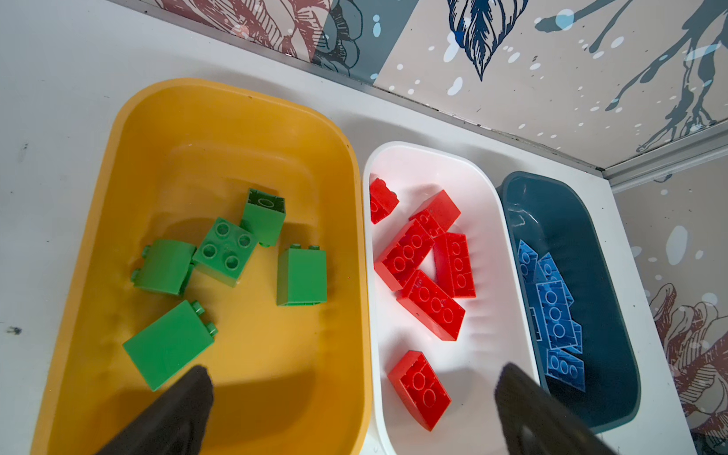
Prompt: What is the depth value of the spot at x=493, y=287?
Response: 31.1 centimeters

Prompt: Which one's further back, the spot at x=464, y=242 or the spot at x=661, y=377?
Response: the spot at x=661, y=377

Prompt: Next: the spot at x=536, y=357 or the spot at x=215, y=126, which is closer to the camera?
Response: the spot at x=215, y=126

Prompt: What's the depth to the spot at x=277, y=106?
Response: 22.5 centimeters

Prompt: What's the z-distance of the spot at x=73, y=137 from the camera?
Response: 20.8 centimeters

